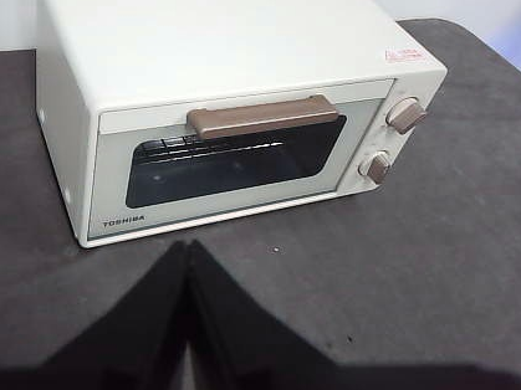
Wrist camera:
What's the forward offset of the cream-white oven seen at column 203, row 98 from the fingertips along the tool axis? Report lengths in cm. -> Approximately 33.7 centimetres
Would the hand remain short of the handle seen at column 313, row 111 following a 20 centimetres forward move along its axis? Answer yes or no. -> Yes
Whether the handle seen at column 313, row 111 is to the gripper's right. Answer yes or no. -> Yes
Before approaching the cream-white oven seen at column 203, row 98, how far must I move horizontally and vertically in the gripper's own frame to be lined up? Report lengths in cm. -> 1.3 centimetres right / 5.3 centimetres down
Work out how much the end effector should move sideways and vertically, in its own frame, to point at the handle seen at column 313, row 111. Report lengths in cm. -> 10.9 centimetres right / 7.1 centimetres down
